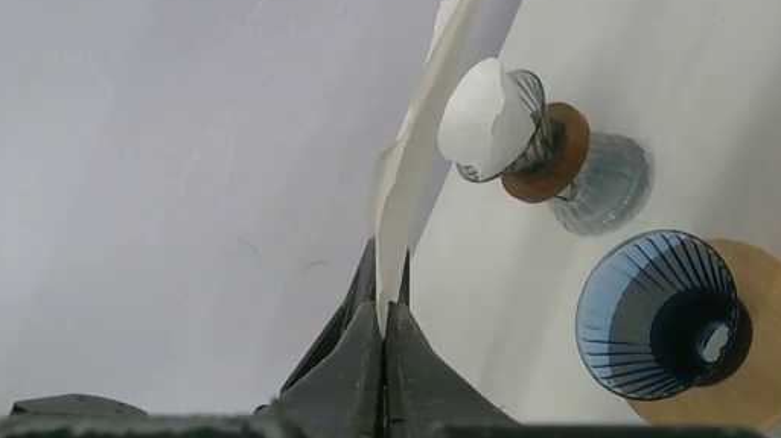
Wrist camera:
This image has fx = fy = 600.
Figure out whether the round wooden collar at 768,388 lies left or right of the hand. right
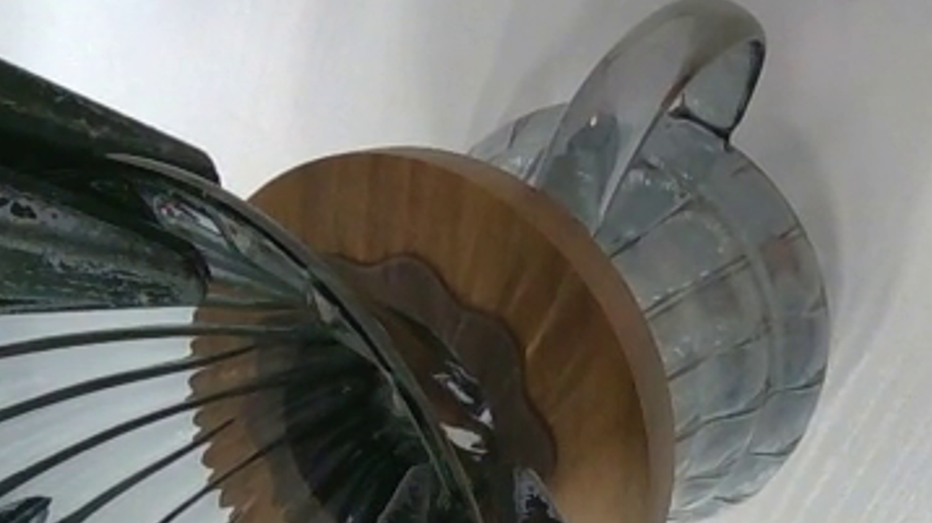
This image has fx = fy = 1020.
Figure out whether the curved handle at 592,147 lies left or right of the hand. right
